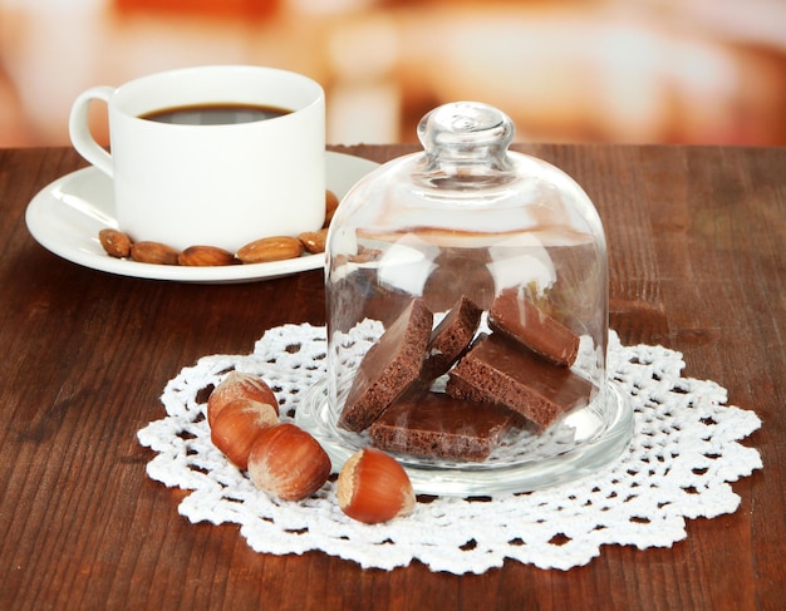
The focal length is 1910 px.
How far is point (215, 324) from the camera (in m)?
0.694
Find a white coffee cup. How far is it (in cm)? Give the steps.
Location: (210, 156)
Opposite edges: (74, 146), (323, 163)
Span in pixels = √((323 − 74)² + (163 − 146)²) = 250 px
Actual span ≈ 9.6 cm
Depth = focal length × actual span ÷ span in pixels = 1910 × 9.6 ÷ 250 = 73.3 cm
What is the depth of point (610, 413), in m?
0.607
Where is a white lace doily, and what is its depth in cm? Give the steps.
Location: (485, 526)
Opposite edges: (148, 466), (761, 466)
Span in pixels = 761 − 148 = 613 px
Actual span ≈ 18.1 cm
Depth = focal length × actual span ÷ span in pixels = 1910 × 18.1 ÷ 613 = 56.4 cm
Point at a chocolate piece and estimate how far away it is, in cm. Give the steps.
Location: (441, 427)
Opposite edges: (371, 427), (509, 427)
Span in pixels = 509 − 371 = 138 px
Actual span ≈ 4.1 cm
Depth = focal length × actual span ÷ span in pixels = 1910 × 4.1 ÷ 138 = 56.7 cm
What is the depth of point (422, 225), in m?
0.614
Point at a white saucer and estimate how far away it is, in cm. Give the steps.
Location: (93, 212)
Opposite edges: (28, 227), (377, 164)
Span in pixels = √((377 − 28)² + (227 − 164)²) = 355 px
Actual span ≈ 14.1 cm
Depth = focal length × actual span ÷ span in pixels = 1910 × 14.1 ÷ 355 = 75.9 cm
